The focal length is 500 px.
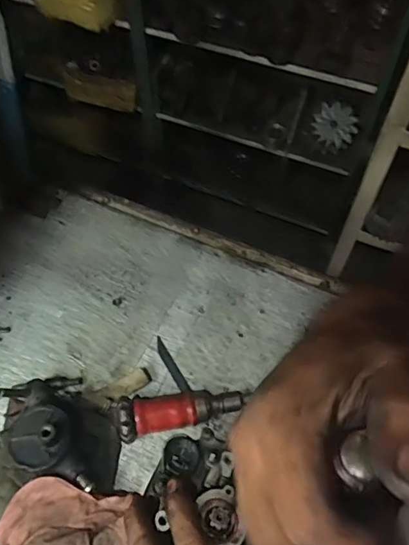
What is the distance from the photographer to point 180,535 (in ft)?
1.20

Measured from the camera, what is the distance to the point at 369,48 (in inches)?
48.34

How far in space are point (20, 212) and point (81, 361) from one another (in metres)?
0.24

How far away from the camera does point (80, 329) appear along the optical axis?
642mm

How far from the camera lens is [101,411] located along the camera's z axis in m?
0.58

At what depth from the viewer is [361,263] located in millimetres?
1381

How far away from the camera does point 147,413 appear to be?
1.831 feet

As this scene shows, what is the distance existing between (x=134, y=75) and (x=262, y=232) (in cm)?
70.8

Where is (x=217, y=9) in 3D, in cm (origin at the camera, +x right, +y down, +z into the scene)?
(2.9, -62.7, 116.8)

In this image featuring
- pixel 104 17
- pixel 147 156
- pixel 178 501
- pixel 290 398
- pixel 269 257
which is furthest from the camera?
pixel 147 156

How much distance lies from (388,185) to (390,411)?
106.7cm

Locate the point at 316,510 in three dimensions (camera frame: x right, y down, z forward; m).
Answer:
(0.042, 0.090, 0.197)

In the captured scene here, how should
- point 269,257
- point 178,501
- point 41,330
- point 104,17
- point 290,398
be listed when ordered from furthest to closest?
1. point 104,17
2. point 269,257
3. point 41,330
4. point 178,501
5. point 290,398

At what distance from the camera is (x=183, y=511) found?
378mm

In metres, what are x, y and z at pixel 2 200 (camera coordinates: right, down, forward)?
(-0.282, -0.101, 0.676)

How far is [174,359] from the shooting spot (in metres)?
0.63

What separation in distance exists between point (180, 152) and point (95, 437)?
124.0 centimetres

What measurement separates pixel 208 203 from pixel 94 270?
3.859 ft

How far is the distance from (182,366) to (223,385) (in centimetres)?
5.5

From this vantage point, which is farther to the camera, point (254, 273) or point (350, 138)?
point (350, 138)

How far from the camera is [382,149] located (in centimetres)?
108.2

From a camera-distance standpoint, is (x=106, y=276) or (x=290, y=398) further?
(x=106, y=276)

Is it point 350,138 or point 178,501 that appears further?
point 350,138
